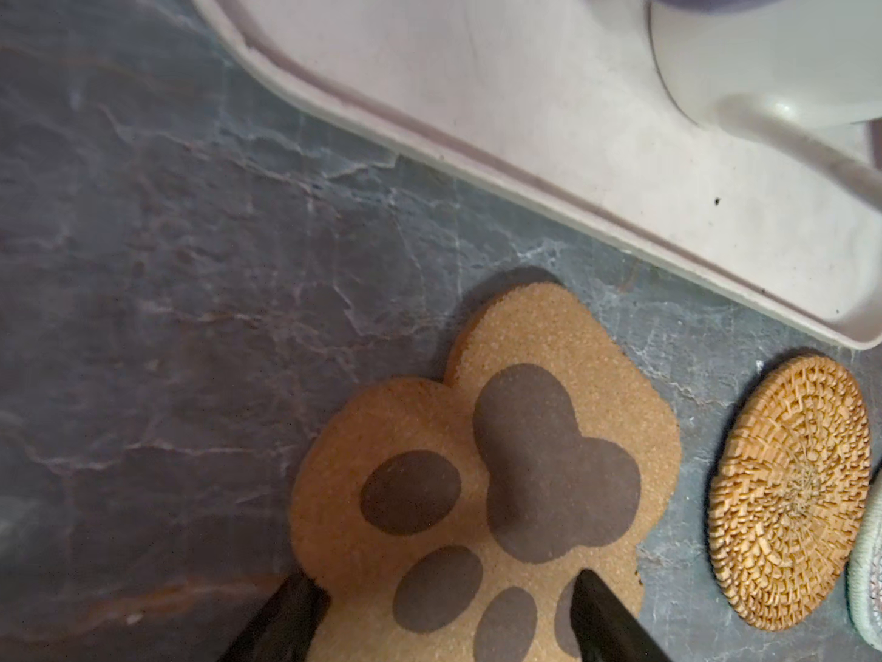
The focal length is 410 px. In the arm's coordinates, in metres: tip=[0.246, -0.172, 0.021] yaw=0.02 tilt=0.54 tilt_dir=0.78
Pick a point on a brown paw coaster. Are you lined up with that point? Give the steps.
Brown paw coaster: at (495, 492)
Going straight down, the gripper lands at: (424, 574)
Offset right in the image: about 0.020 m
Offset up in the image: about 0.016 m
Image right, in the arm's axes = (cos(yaw), sin(yaw)) = (cos(0.02), sin(0.02)) = (1.000, 0.020)
Image up, in the arm's axes = (-sin(yaw), cos(yaw)) = (-0.020, 1.000)
Move = offset right * image right + offset up * image up = 0.020 * (1.000, 0.020) + 0.016 * (-0.020, 1.000) = (0.020, 0.016) m
New position = tip + move = (0.246, -0.172) + (0.020, 0.016) = (0.266, -0.156) m
Length of the move = sqrt(0.020^2 + 0.016^2) = 0.026 m
Lined up (within 0.02 m)? 0.026 >= 0.02, so no
